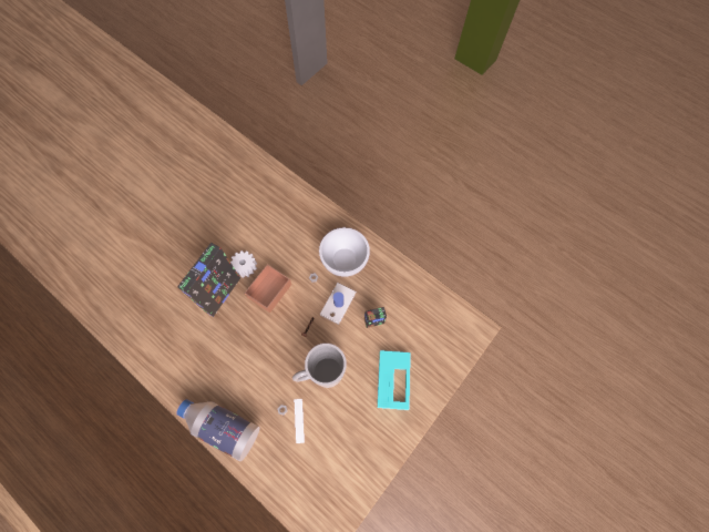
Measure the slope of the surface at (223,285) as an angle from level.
around 90 deg

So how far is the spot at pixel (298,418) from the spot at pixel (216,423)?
around 14 cm

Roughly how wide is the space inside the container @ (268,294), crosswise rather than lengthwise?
around 5 cm

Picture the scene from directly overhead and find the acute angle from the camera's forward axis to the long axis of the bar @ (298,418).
around 8 deg

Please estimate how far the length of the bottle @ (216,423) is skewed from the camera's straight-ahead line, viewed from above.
around 66 deg

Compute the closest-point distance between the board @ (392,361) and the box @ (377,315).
around 5 cm

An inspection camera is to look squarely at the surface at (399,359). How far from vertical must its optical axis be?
around 0 deg

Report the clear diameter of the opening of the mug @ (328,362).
around 6 cm

